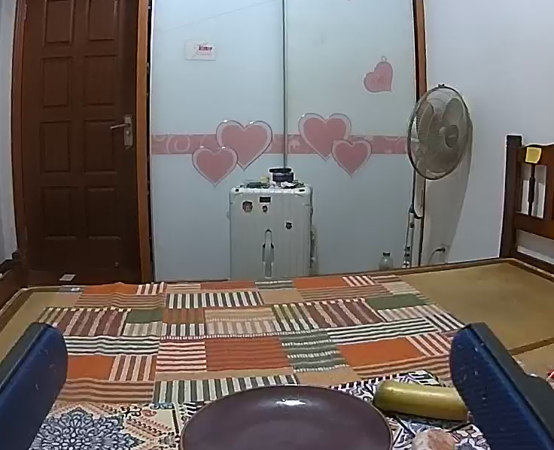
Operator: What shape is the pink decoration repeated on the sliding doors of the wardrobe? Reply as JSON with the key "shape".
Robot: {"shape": "heart"}
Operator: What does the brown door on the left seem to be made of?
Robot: Wood
Operator: Depth estimate for the suitcase at pixel <271, 229>, please. Answer in a sentence.
Robot: I'd say 2.03 metres.
Operator: Farther one, the striped patchwork cover at pixel <260, 335> or the empty purple plate at pixel <286, 444>? Answer in a sentence.
Robot: That's the striped patchwork cover.
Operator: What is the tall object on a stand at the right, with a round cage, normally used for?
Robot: Blowing air to cool people
